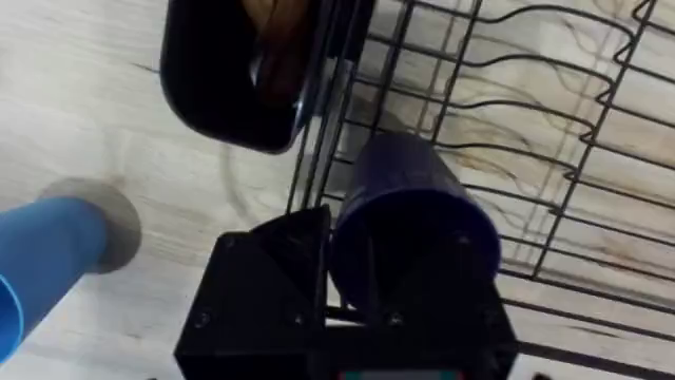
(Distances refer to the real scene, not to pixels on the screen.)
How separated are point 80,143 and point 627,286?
43.9cm

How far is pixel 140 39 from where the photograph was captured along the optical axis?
0.835 ft

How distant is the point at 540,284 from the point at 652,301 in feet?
0.33

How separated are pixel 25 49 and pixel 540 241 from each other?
1.289 ft

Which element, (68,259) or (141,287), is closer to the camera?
(68,259)

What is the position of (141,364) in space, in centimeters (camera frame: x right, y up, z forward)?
(-16.7, -15.0, 32.1)

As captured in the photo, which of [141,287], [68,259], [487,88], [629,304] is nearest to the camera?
[68,259]

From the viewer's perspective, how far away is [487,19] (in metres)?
0.26

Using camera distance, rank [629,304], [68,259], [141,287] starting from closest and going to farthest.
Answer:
1. [68,259]
2. [141,287]
3. [629,304]

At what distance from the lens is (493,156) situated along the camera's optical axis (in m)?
0.29

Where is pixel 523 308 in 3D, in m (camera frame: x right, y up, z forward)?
(0.152, -0.104, 0.323)

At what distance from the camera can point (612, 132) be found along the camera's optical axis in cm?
28.6

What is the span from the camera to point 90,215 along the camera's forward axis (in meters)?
0.27

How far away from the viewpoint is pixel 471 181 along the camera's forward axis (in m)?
0.29

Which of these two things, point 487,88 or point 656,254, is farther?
point 656,254

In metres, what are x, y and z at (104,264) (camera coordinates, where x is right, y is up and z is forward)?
(-0.182, -0.061, 0.296)

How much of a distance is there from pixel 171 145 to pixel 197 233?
6.9 centimetres

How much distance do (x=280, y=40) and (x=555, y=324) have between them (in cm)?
32.0

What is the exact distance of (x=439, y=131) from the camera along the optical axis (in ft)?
0.91

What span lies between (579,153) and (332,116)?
0.19 meters

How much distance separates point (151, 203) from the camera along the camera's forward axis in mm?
285

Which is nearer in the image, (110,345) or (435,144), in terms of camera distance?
(435,144)

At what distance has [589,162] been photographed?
0.953 ft
